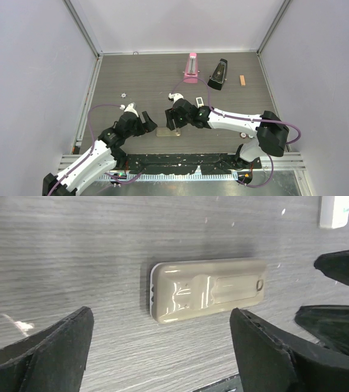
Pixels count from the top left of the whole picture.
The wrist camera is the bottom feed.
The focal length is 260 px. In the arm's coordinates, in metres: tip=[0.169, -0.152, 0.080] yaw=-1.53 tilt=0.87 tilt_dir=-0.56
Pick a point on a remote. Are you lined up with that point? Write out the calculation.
Remote: pixel (208, 289)
Going straight down, the gripper lands at: (119, 293)
Offset right in the picture: about 0.071 m
Offset up in the picture: about -0.001 m
Picture right, in the arm's axes = (cos(yaw), sin(yaw)) = (cos(-1.53), sin(-1.53)) = (0.041, -0.999)
Picture up, in the arm's axes = (-sin(yaw), cos(yaw)) = (0.999, 0.041)
Move = offset right * picture right + offset up * picture up = 0.071 * (0.041, -0.999) + (-0.001) * (0.999, 0.041) = (0.002, -0.071) m
Goal = tip + move = (0.169, -0.152) + (0.002, -0.071) = (0.171, -0.223) m
Distance to move = sqrt(0.002^2 + (-0.071)^2) = 0.071 m
Lined up (within 0.02 m)? 0.071 >= 0.02, so no
